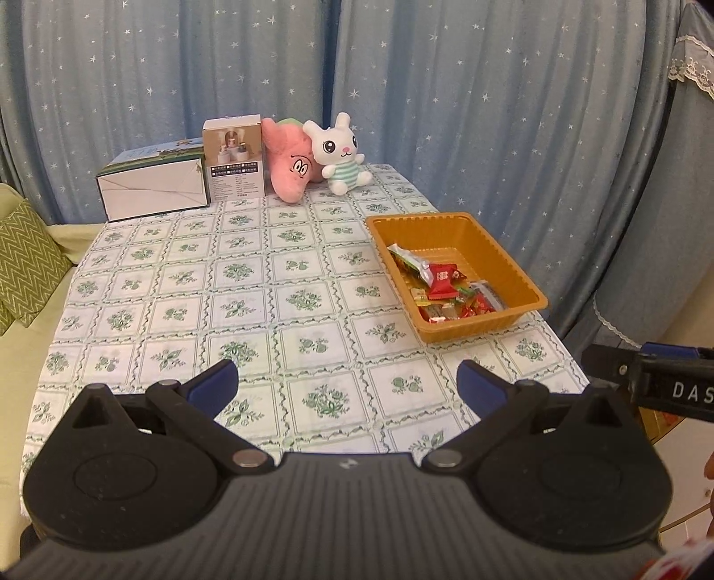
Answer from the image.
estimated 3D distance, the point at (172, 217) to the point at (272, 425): 0.546 meters
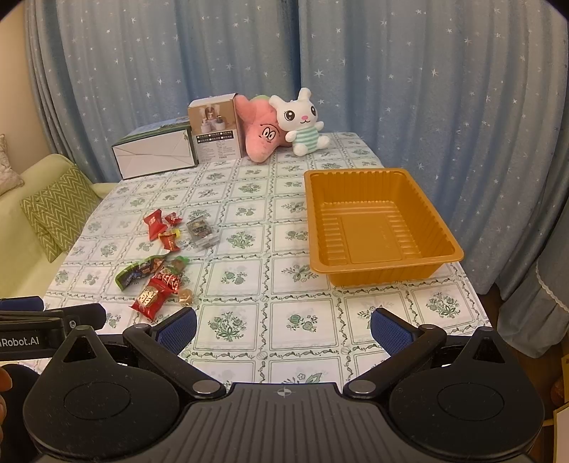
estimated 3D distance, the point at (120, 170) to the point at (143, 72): 0.513 meters
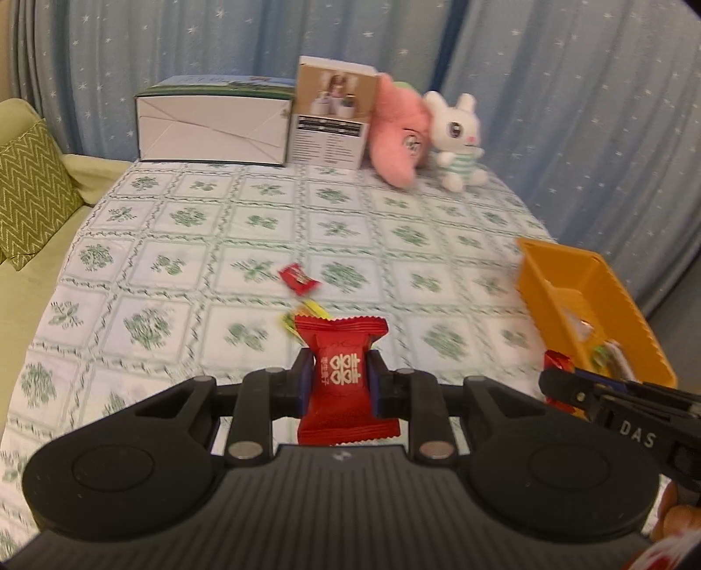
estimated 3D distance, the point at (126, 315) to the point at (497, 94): 0.841 meters
